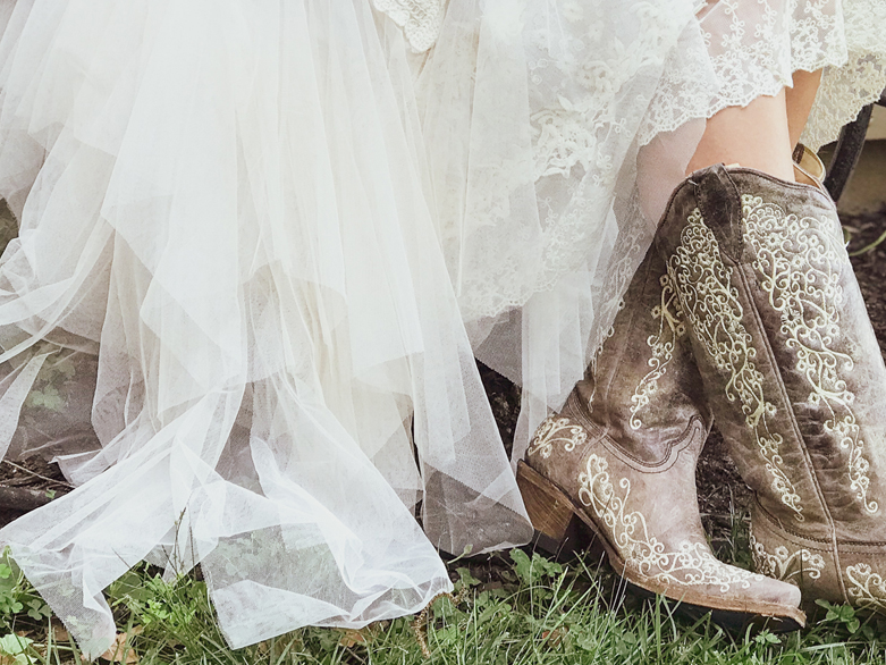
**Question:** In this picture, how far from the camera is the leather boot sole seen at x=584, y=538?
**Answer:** 41.7 in

